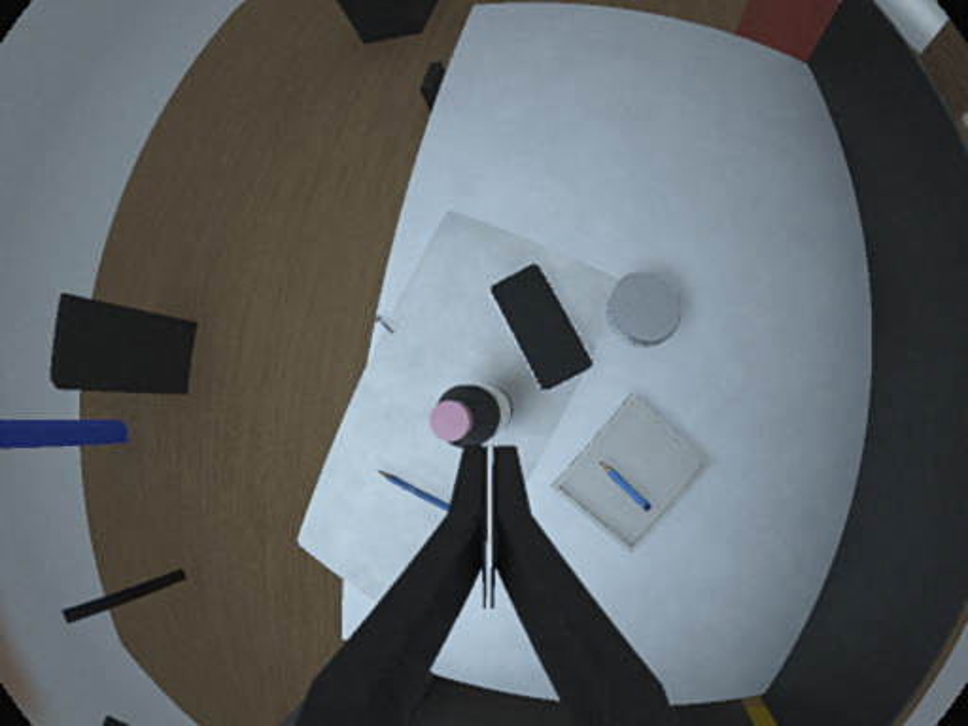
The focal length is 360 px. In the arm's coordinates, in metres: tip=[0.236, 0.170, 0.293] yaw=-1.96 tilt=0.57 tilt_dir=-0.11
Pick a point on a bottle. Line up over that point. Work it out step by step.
Bottle: pixel (483, 411)
Where the gripper would land: (539, 411)
Gap right in the image ≈ -0.040 m
Gap up in the image ≈ 0.007 m
Image right, in the arm's axes = (cos(yaw), sin(yaw)) = (cos(-1.96), sin(-1.96)) = (-0.379, -0.925)
Image up, in the arm's axes = (-sin(yaw), cos(yaw)) = (0.925, -0.379)
Move = gap right × image right + gap up × image up = -0.040 × (-0.379, -0.925) + 0.007 × (0.925, -0.379) = (0.022, 0.034) m
New position = tip + move = (0.236, 0.170) + (0.022, 0.034) = (0.258, 0.204) m
Distance to move = √(0.022² + 0.034²) = 0.040 m
Already lined up (within 0.02 m)? 0.040 ≥ 0.02, so no
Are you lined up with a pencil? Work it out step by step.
Pencil: pixel (626, 486)
Where the gripper would land: (539, 411)
Gap right in the image ≈ 0.104 m
Gap up in the image ≈ -0.088 m
Image right, in the arm's axes = (cos(yaw), sin(yaw)) = (cos(-1.96), sin(-1.96)) = (-0.379, -0.925)
Image up, in the arm's axes = (-sin(yaw), cos(yaw)) = (0.925, -0.379)
Move = gap right × image right + gap up × image up = 0.104 × (-0.379, -0.925) + (-0.088) × (0.925, -0.379) = (-0.121, -0.063) m
New position = tip + move = (0.236, 0.170) + (-0.121, -0.063) = (0.115, 0.107) m
Distance to move = √((-0.121)² + (-0.063)²) = 0.136 m
Lined up (within 0.02 m)? 0.136 ≥ 0.02, so no
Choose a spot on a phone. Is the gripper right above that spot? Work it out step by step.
Phone: pixel (541, 328)
Where the gripper would land: (539, 411)
Gap right in the image ≈ 0.004 m
Gap up in the image ≈ 0.097 m
Image right, in the arm's axes = (cos(yaw), sin(yaw)) = (cos(-1.96), sin(-1.96)) = (-0.379, -0.925)
Image up, in the arm's axes = (-sin(yaw), cos(yaw)) = (0.925, -0.379)
Move = gap right × image right + gap up × image up = 0.004 × (-0.379, -0.925) + 0.097 × (0.925, -0.379) = (0.088, -0.040) m
New position = tip + move = (0.236, 0.170) + (0.088, -0.040) = (0.324, 0.130) m
Distance to move = √(0.088² + (-0.040)²) = 0.097 m
Lined up (within 0.02 m)? 0.097 ≥ 0.02, so no
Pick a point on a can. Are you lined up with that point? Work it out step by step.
Can: pixel (643, 309)
Where the gripper would land: (539, 411)
Gap right in the image ≈ 0.119 m
Gap up in the image ≈ 0.111 m
Image right, in the arm's axes = (cos(yaw), sin(yaw)) = (cos(-1.96), sin(-1.96)) = (-0.379, -0.925)
Image up, in the arm's axes = (-sin(yaw), cos(yaw)) = (0.925, -0.379)
Move = gap right × image right + gap up × image up = 0.119 × (-0.379, -0.925) + 0.111 × (0.925, -0.379) = (0.058, -0.152) m
New position = tip + move = (0.236, 0.170) + (0.058, -0.152) = (0.294, 0.018) m
Distance to move = √(0.058² + (-0.152)²) = 0.163 m
Lined up (within 0.02 m)? 0.163 ≥ 0.02, so no
